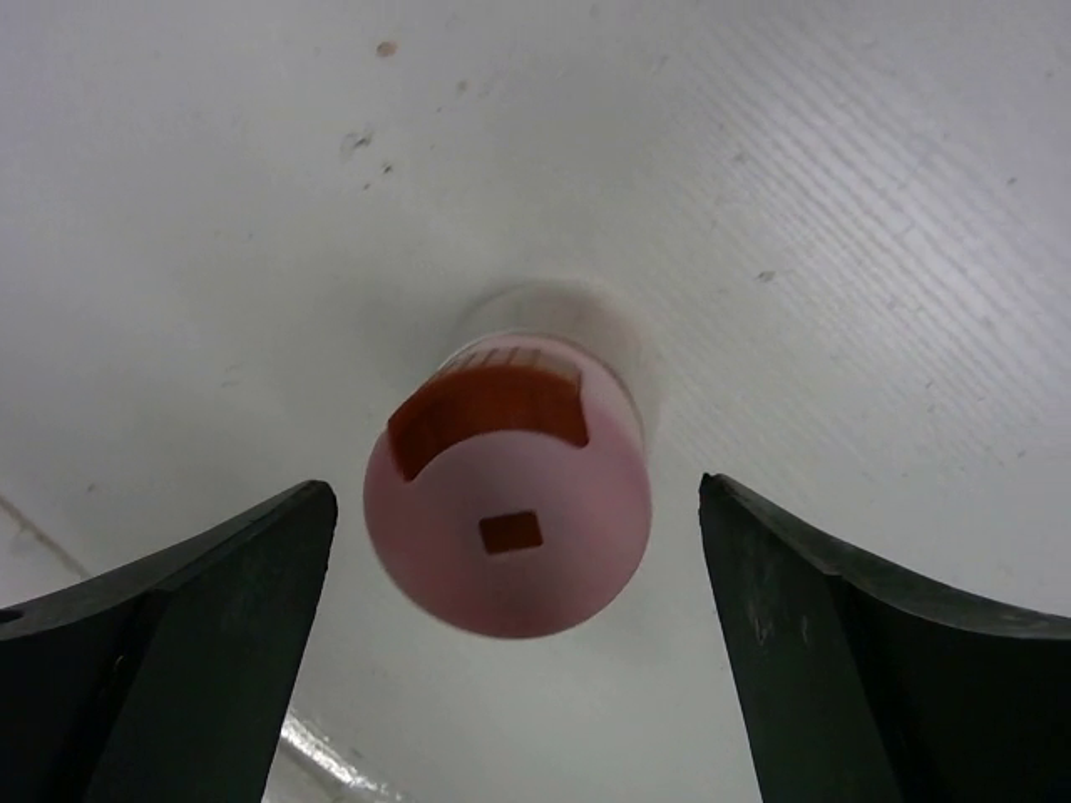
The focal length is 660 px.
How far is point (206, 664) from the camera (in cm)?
9.3
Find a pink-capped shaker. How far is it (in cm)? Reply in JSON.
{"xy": [506, 519], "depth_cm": 10.5}
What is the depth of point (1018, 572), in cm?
20.8
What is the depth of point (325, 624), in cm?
23.5
